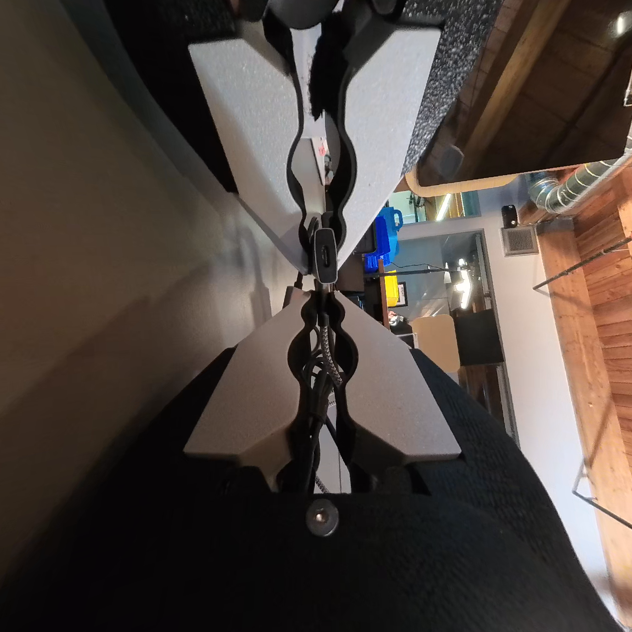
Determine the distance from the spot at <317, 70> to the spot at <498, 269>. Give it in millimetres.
around 4447 millimeters

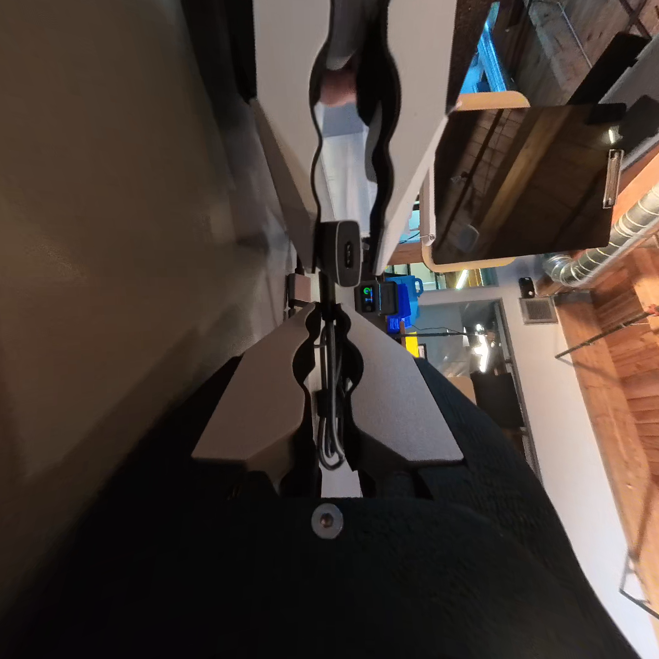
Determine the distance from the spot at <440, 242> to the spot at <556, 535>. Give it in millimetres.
around 624 millimeters

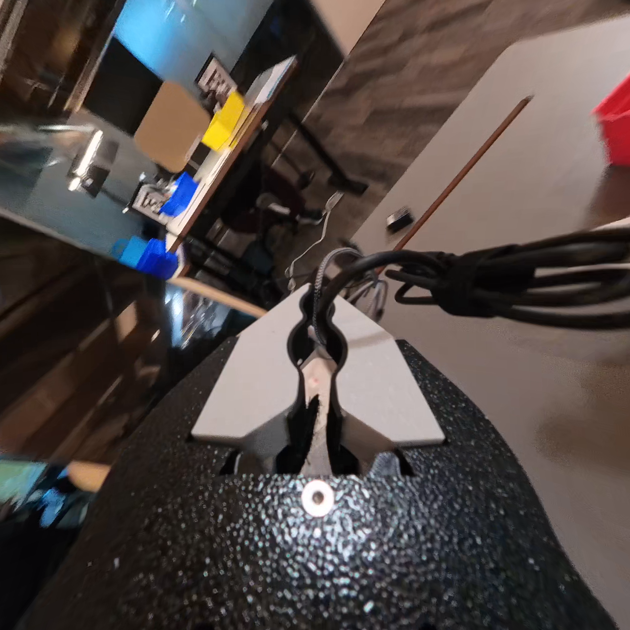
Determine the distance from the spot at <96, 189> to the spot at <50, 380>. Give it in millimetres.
around 2148 millimeters

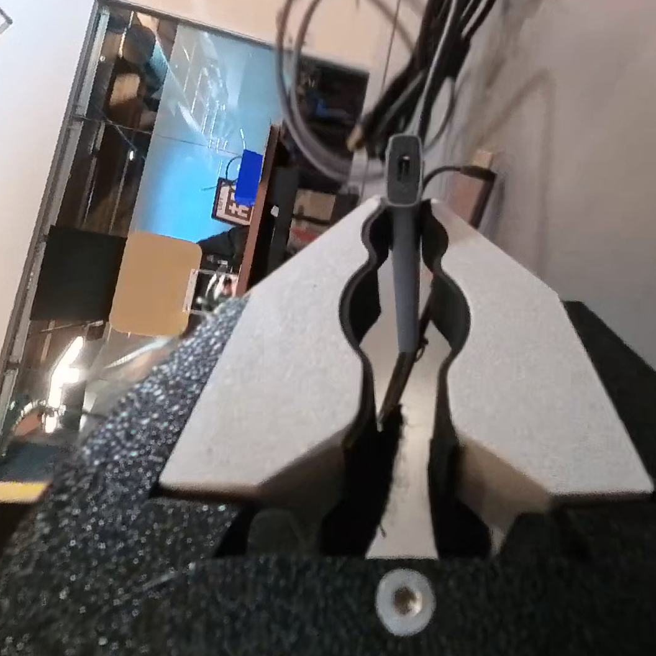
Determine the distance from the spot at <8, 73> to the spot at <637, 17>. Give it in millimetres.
around 4613 millimeters

